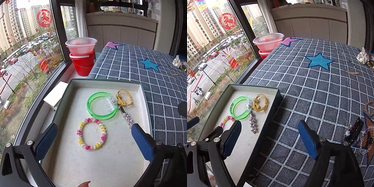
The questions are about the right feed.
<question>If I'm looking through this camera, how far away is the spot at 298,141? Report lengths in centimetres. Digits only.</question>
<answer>17.3</answer>
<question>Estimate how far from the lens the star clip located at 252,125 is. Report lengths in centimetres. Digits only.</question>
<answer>20.6</answer>
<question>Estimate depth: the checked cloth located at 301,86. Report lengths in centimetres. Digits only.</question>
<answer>26.5</answer>
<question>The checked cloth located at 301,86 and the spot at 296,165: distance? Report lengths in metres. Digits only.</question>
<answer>0.210</answer>
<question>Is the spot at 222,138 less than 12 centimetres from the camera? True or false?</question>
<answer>true</answer>
